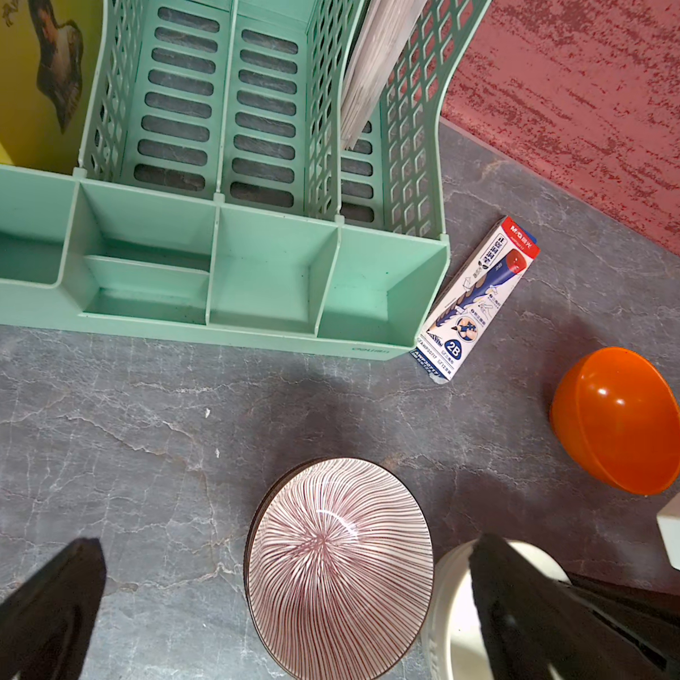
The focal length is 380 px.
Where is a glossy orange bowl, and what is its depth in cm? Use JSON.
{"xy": [616, 420], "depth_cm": 35.4}
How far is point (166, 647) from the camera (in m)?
0.250
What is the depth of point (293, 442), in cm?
30.1
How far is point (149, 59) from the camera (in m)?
0.346
